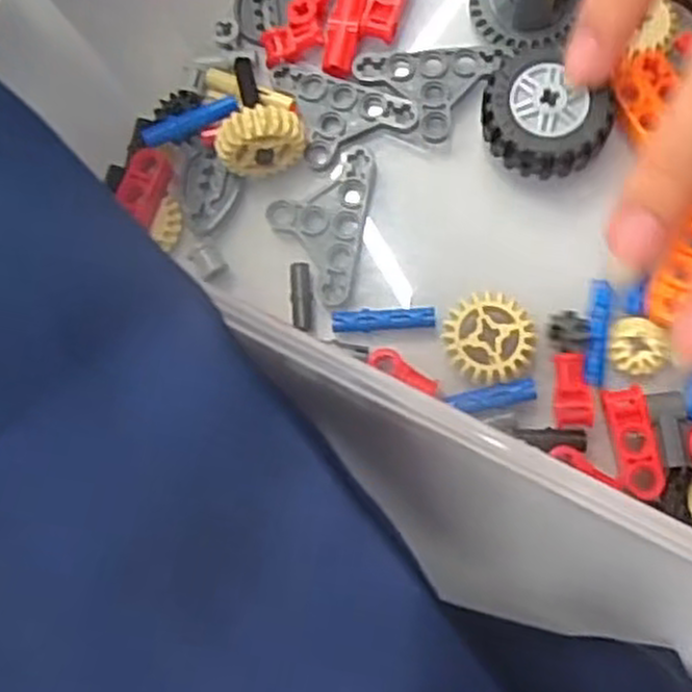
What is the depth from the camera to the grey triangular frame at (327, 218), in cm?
19.5
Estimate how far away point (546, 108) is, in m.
0.184
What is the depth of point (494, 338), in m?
0.180
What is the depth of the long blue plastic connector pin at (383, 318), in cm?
18.6
